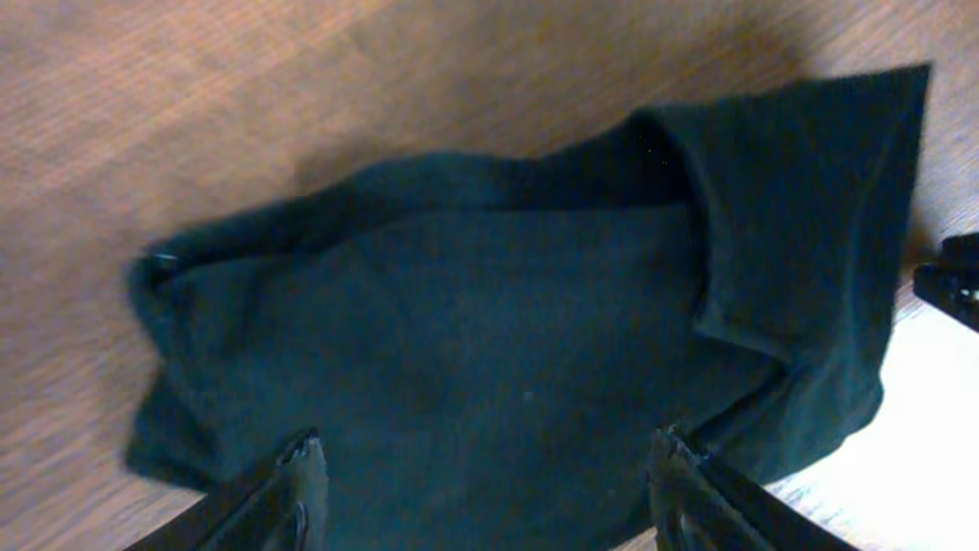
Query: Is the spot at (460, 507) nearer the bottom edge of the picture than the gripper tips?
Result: yes
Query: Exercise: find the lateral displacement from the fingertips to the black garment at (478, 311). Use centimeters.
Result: left 0.3
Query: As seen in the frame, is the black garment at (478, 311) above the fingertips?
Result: yes
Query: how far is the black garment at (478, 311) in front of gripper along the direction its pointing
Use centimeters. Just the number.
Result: 7.0
